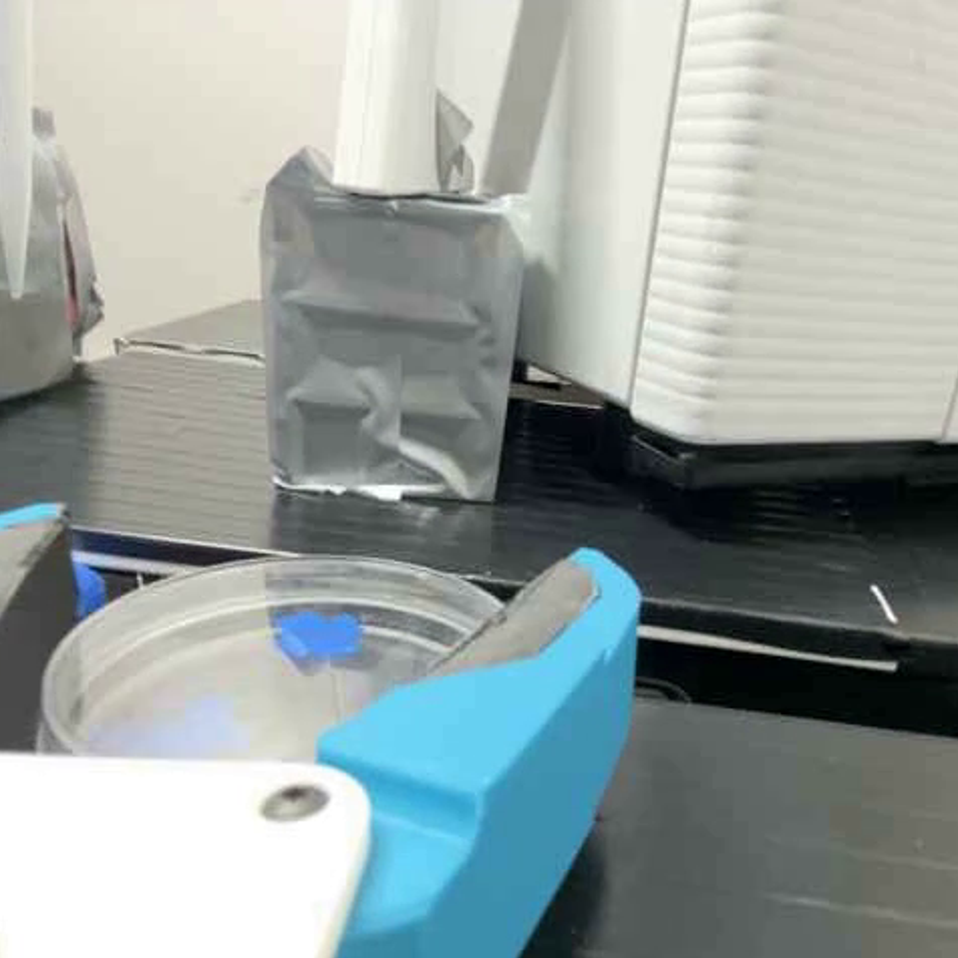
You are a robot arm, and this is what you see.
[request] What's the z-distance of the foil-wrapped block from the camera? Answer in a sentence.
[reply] Relative to the camera, the foil-wrapped block sits at a depth of 32.7 cm.
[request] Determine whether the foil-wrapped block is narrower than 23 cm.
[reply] Yes.
